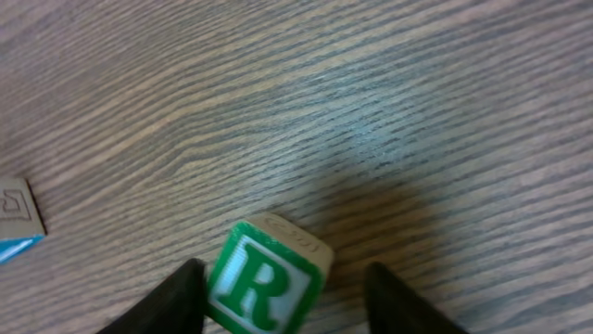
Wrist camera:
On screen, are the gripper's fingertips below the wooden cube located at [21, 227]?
Yes.

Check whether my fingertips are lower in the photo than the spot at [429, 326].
No.

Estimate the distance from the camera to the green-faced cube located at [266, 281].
8.3 cm.

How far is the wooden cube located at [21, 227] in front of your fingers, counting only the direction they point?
3.4 cm.

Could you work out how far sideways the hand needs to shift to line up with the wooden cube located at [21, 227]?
11.8 cm to the left.

